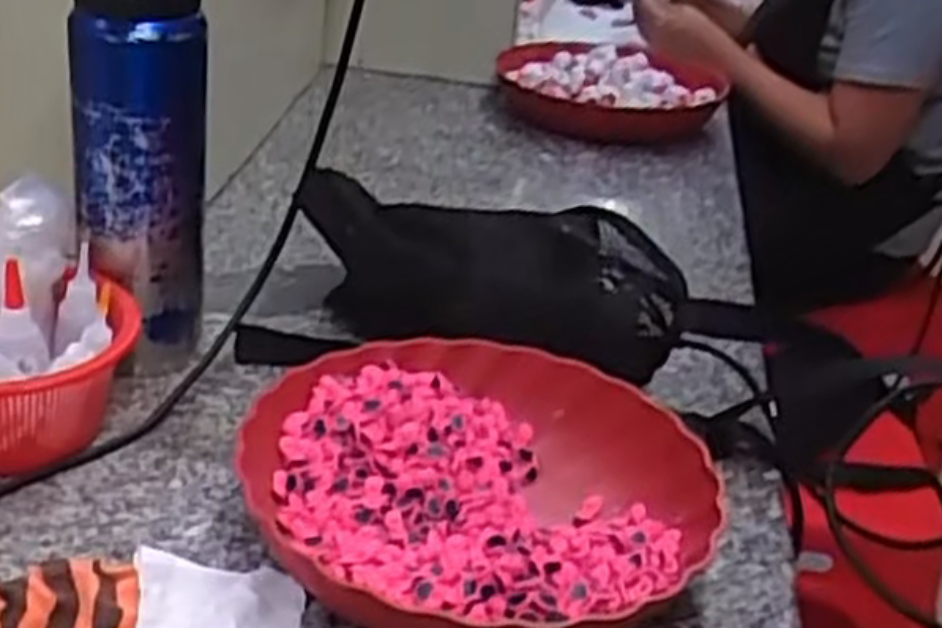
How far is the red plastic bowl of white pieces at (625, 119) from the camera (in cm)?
131.4
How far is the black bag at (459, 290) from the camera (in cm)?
82.3
